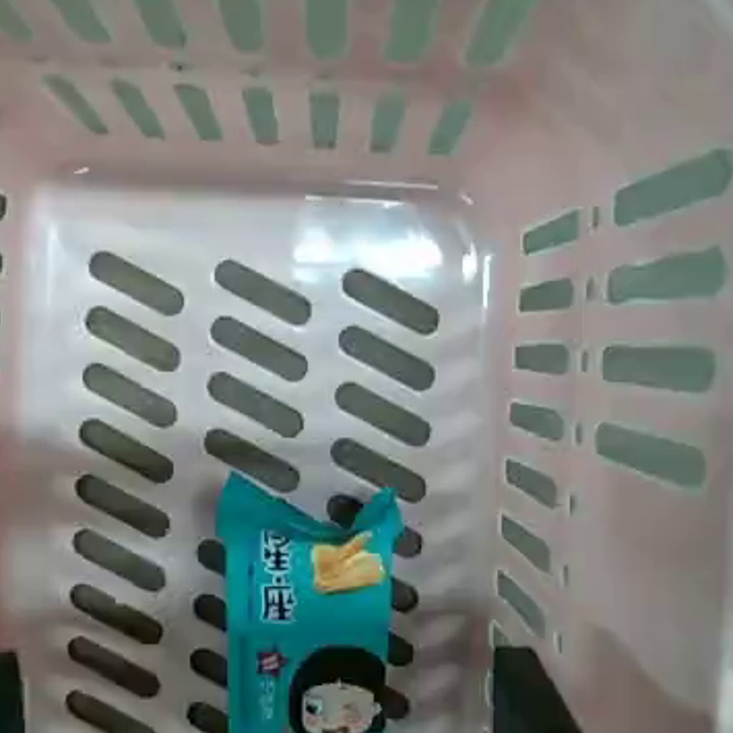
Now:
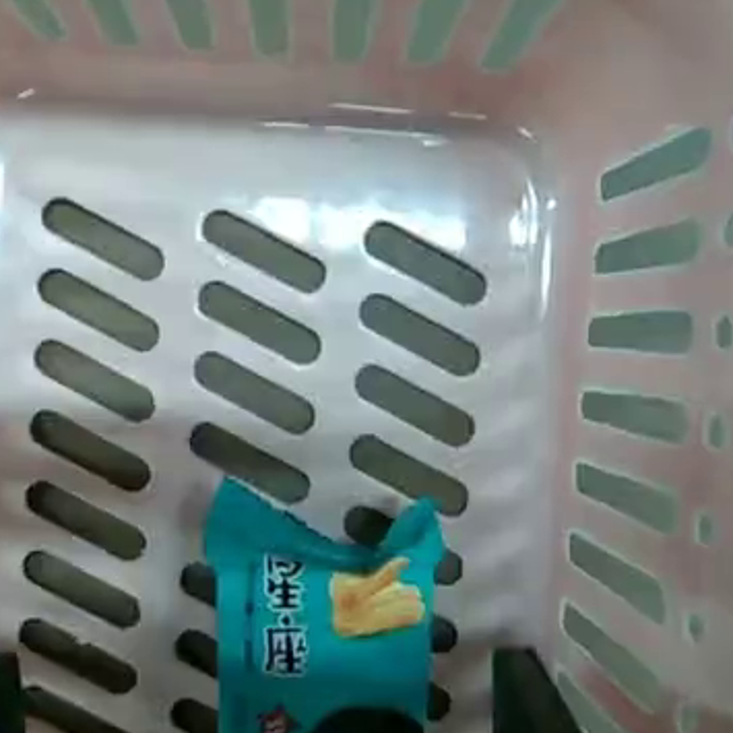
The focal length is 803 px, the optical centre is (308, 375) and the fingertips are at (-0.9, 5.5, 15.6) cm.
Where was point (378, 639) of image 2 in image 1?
[349, 594]
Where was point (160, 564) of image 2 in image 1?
[180, 541]
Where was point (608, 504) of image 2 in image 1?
[522, 490]
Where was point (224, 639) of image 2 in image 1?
[231, 597]
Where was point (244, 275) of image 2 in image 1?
[247, 311]
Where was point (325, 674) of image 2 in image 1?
[308, 621]
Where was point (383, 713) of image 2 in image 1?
[352, 651]
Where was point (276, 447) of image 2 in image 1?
[273, 447]
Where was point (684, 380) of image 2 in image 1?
[562, 396]
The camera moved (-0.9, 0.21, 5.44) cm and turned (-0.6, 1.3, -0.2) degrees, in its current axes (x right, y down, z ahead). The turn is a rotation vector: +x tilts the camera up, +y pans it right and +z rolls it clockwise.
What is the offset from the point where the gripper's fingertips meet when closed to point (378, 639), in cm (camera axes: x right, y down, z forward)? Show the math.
Same point in image 1: (349, 594)
Lens distortion: small
Corrected for the turn = (349, 594) rotated by (0.6, -1.3, 0.2) degrees = (330, 585)
Parallax in y = 585 - 639 = -54 px
Pixels from centre = 585 - 375 = 210 px
Depth = (focal length * move down - pixels from centre * move ahead) / parallax = (803 * 0.21 - 210 * 5.44) / (-54) = (168.63 - 1142.4) / (-54) = -973.77 / (-54) = 18.0 cm
Right of the camera = (x - centre x) * depth / focal length = (378 - 308) * 18.0 / 803 = 1.6 cm
Down from the camera = (y - centre y) * depth / focal length = (639 - 375) * 18.0 / 803 = 5.9 cm
Offset = (right, down, depth) - fingertips = (1.6, 5.9, 18.0) - (-0.9, 5.5, 15.6) = (2.5, 0.4, 2.4) cm
Would the fingertips close on that exact spot? no
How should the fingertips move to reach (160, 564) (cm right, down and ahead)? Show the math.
Same point in image 1: (180, 541)
Lens distortion: small
Corrected for the turn = (180, 541) rotated by (0.6, -1.3, 0.2) degrees = (161, 532)
Parallax in y = 532 - 564 = -32 px
Pixels from centre = 532 - 375 = 157 px
Depth = (focal length * move down - pixels from centre * move ahead) / parallax = (803 * 0.21 - 157 * 5.44) / (-32) = (168.63 - 854.08) / (-32) = -685.45 / (-32) = 21.4 cm
Right of the camera = (x - centre x) * depth / focal length = (160 - 308) * 21.4 / 803 = -3.9 cm
Down from the camera = (y - centre y) * depth / focal length = (564 - 375) * 21.4 / 803 = 5.0 cm
Offset = (right, down, depth) - fingertips = (-3.9, 5.0, 21.4) - (-0.9, 5.5, 15.6) = (-3.0, -0.5, 5.8) cm
Would the fingertips close on that exact spot? no
